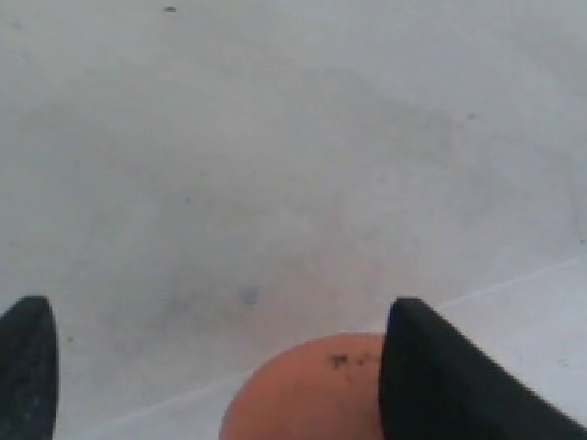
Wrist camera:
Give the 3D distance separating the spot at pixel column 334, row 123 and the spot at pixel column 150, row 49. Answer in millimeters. 42
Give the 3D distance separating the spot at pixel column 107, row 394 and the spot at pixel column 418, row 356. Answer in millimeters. 92
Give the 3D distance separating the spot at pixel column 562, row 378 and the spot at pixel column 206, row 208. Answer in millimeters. 94
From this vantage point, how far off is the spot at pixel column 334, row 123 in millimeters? 155
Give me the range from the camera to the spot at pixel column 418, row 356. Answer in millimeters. 105
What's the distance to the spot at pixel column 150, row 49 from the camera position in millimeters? 145
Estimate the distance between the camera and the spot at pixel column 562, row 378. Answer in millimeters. 184
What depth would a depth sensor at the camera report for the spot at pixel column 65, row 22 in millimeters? 141
